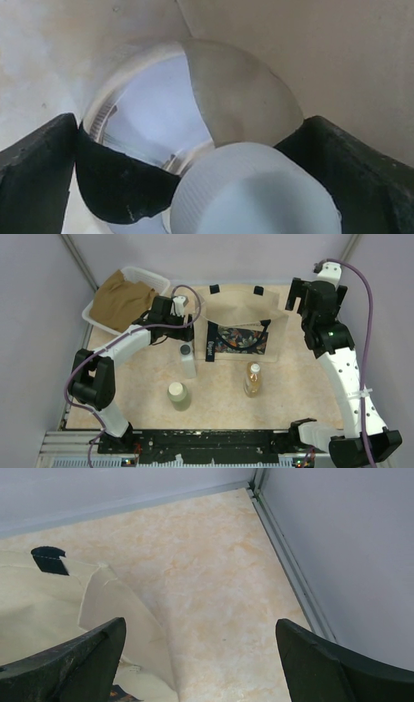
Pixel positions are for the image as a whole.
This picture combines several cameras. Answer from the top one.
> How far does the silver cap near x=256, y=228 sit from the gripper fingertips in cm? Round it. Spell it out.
seven centimetres
